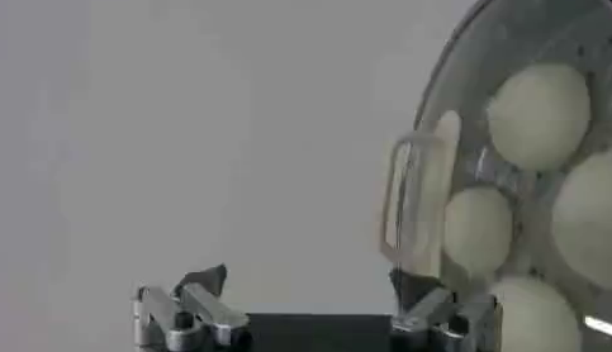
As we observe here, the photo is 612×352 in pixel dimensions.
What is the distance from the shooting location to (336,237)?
0.624 metres

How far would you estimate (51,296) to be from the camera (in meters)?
0.586

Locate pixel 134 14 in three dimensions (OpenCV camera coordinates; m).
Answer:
(-0.239, -0.225, 0.568)

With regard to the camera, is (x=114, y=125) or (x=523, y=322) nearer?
(x=523, y=322)

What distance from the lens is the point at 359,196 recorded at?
62.7 cm

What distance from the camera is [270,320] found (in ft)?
0.460

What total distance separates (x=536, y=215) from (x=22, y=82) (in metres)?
0.647

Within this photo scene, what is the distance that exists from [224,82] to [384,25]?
9.57 inches

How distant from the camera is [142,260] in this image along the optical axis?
1.943ft

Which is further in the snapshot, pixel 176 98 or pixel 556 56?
pixel 176 98

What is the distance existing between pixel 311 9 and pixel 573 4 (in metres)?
0.361

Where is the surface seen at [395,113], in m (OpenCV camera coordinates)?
(0.130, -0.092, 0.615)

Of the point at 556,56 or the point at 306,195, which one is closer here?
the point at 556,56

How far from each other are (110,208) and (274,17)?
35.8cm

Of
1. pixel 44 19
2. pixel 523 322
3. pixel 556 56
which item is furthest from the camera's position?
pixel 44 19

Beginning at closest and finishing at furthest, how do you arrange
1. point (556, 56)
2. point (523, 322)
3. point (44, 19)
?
point (523, 322) < point (556, 56) < point (44, 19)

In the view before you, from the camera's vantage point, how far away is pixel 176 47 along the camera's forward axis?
0.576 meters

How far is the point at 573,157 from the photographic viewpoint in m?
0.311

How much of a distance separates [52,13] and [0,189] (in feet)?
0.855

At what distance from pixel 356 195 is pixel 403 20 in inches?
10.32

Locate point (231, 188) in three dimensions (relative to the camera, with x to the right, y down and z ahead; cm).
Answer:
(-10.9, 1.7, 60.3)

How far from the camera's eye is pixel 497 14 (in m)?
0.330

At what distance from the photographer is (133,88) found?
57.3 cm
